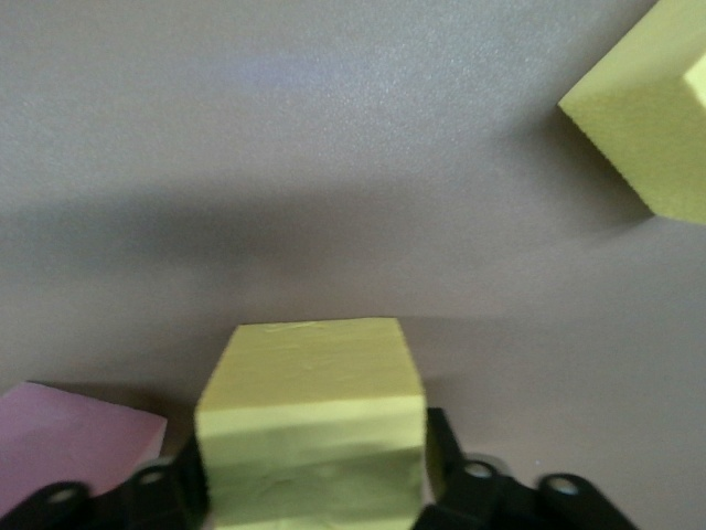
[INFO] tool tip to the pink block at <72, 453> (m): 0.091
[INFO] side shift to align with the yellow block at <312, 425> (m; positive means right): -0.001
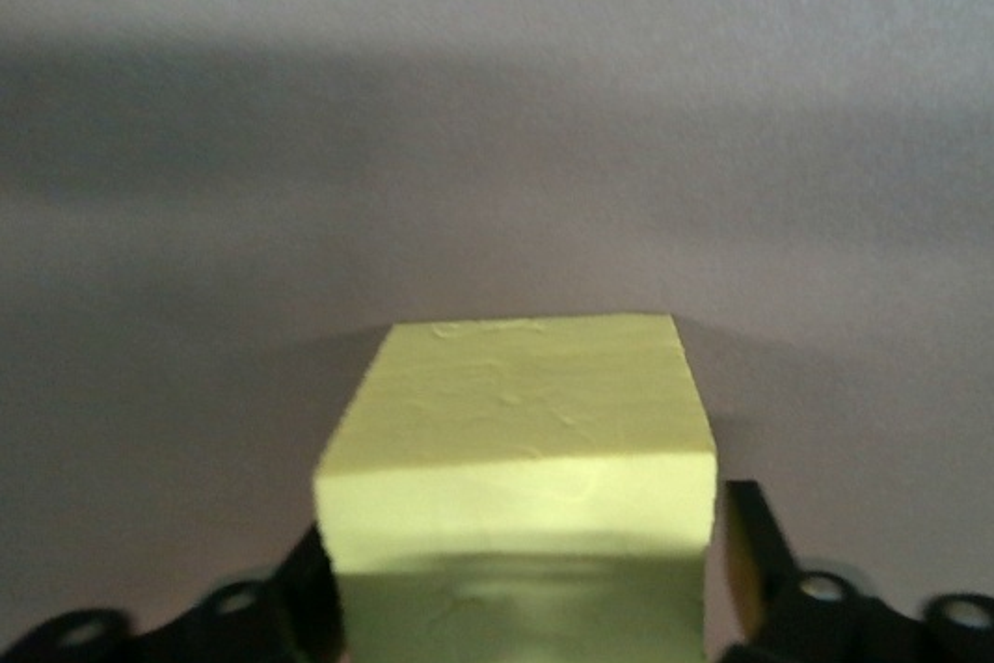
[INFO] tool tip to the pale yellow foam cube at <522, 535> (m): 0.053
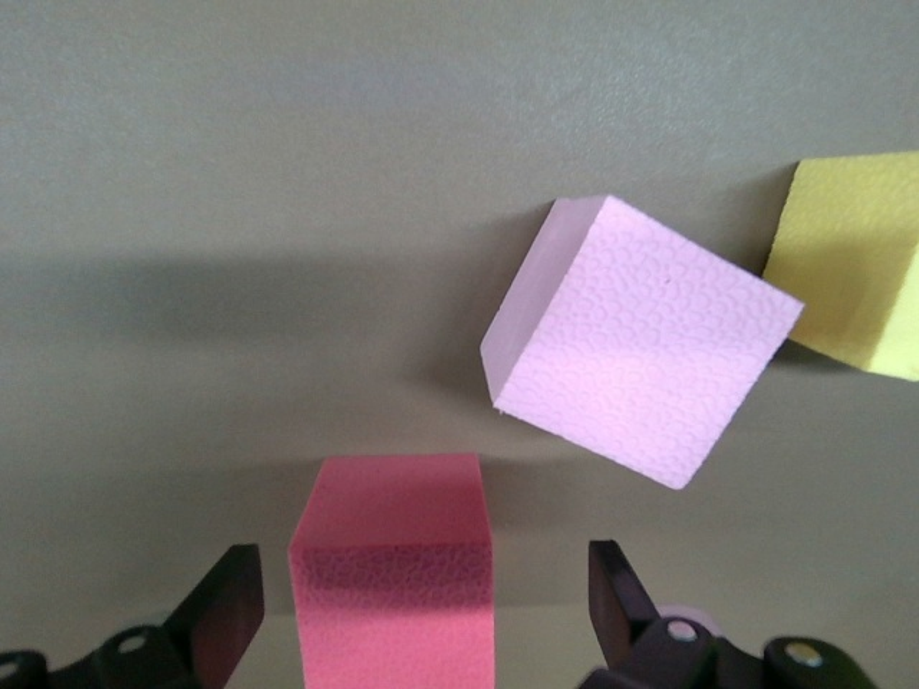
[INFO] tool tip to the red block at <391, 567> (m): 0.011
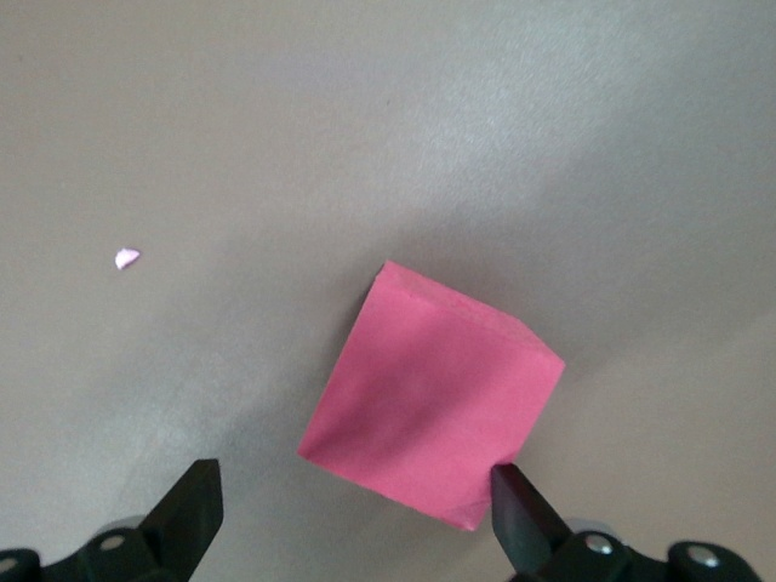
[INFO] tool tip to the red cube at <429, 394> (m): 0.047
